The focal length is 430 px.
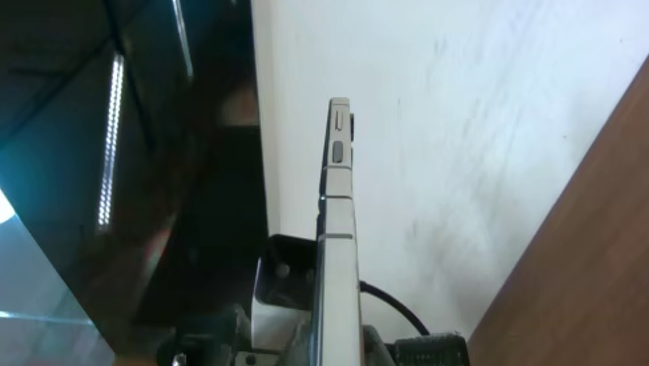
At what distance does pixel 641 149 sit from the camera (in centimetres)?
39.2

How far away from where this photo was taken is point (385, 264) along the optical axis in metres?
0.676

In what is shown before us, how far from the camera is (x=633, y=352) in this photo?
0.374 metres

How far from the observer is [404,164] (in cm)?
52.8

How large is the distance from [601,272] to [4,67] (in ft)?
2.383

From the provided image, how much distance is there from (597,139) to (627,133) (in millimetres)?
48

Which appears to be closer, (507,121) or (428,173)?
(507,121)

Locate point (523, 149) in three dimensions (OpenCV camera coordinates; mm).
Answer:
(233, -39, 493)

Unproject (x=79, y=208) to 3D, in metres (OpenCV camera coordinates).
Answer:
(-0.394, 0.041, 0.709)

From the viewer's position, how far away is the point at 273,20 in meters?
0.422

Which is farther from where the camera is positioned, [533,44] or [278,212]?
[278,212]

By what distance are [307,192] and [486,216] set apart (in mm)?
246

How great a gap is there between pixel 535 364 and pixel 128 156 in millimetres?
616

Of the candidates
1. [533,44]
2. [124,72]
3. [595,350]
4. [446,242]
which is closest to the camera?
[533,44]

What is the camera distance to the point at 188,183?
627 millimetres

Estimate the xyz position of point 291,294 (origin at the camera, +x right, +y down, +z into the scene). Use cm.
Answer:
(-1.9, 6.7, 26.1)

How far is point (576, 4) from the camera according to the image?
375mm

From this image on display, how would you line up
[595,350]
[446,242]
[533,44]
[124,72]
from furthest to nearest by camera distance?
[446,242], [124,72], [595,350], [533,44]

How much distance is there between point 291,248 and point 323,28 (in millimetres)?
243

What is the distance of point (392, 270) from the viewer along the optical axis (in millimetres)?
686

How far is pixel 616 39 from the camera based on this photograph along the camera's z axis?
1.287 feet

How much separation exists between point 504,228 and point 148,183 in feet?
1.691

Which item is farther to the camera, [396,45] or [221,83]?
[221,83]
